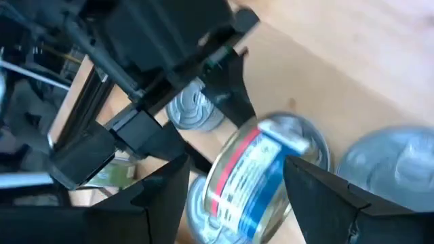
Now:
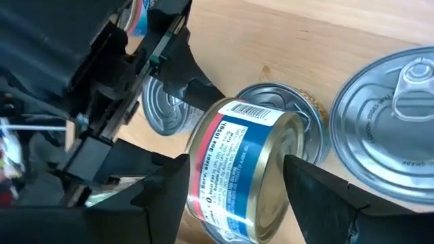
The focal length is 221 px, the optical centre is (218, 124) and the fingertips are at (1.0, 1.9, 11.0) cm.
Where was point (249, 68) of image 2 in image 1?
[277, 95]
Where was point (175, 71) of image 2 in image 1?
[224, 80]
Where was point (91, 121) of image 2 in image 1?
[145, 97]
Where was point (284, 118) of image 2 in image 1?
[310, 148]
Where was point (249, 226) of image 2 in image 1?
[257, 231]
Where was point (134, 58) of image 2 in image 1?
[202, 59]
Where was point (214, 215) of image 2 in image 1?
[229, 214]
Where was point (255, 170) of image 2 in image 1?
[278, 186]
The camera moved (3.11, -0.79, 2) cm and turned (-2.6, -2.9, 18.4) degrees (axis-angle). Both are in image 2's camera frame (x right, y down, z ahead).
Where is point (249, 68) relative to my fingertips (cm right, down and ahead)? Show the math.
Match in image 1: (277, 95)
Lens distortion: small
Corrected for the turn = (277, 95) rotated by (2.6, 2.9, -18.4) degrees = (275, 65)
Parallax in x = 275 − 249 = 26 px
Pixels from centre = 275 − 218 = 57 px
Depth = (focal length × move right − pixels from centre × move ahead) / parallax = (221 × 3.11 − 57 × 2) / 26 = (687.31 − 114) / 26 = 573.31 / 26 = 22.1 cm
Right of the camera = (x − centre x) × depth / focal length = (249 − 218) × 22.1 / 221 = 3.1 cm
Down from the camera = (y − centre y) × depth / focal length = (68 − 124) × 22.1 / 221 = -5.6 cm
Offset = (right, down, depth) − fingertips = (3.1, -5.6, 22.1) − (1.0, 1.9, 11.0) = (2.1, -7.5, 11.1) cm
If I closed now, would that point be between the fingertips? no
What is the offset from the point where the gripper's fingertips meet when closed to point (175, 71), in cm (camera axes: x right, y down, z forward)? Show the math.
Match in image 1: (224, 80)
Lens distortion: small
Corrected for the turn = (224, 80) rotated by (2.6, 2.9, -18.4) degrees = (219, 68)
Parallax in x = 219 − 175 = 44 px
Pixels from centre = 219 − 218 = 1 px
Depth = (focal length × move right − pixels from centre × move ahead) / parallax = (221 × 3.11 − 1 × 2) / 44 = (687.31 − 2) / 44 = 685.31 / 44 = 15.6 cm
Right of the camera = (x − centre x) × depth / focal length = (175 − 218) × 15.6 / 221 = -3.0 cm
Down from the camera = (y − centre y) × depth / focal length = (71 − 124) × 15.6 / 221 = -3.7 cm
Offset = (right, down, depth) − fingertips = (-3.0, -3.7, 15.6) − (1.0, 1.9, 11.0) = (-4.0, -5.6, 4.6) cm
If I closed now, would that point be between the fingertips? no
